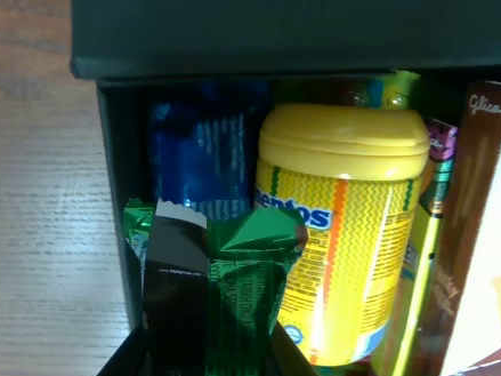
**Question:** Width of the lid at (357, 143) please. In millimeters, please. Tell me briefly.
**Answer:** Approximately 22 mm.

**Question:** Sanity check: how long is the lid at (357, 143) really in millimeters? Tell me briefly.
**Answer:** Approximately 50 mm.

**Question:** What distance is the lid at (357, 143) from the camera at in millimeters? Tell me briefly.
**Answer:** The depth is 107 mm.

